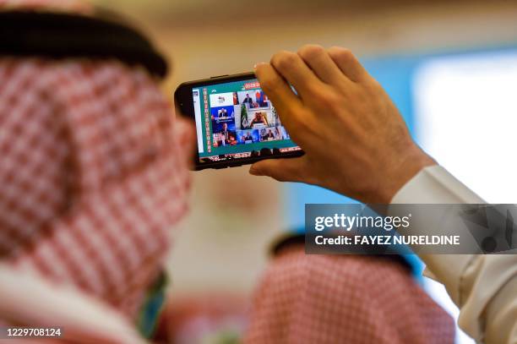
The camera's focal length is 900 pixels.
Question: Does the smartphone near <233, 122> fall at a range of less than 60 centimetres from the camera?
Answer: no

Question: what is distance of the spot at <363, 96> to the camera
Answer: roughly 70.6 centimetres

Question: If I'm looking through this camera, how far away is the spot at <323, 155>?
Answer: roughly 70.6 centimetres

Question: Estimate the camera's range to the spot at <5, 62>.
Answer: roughly 61.2 centimetres

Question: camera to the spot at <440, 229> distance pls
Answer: roughly 72.4 centimetres

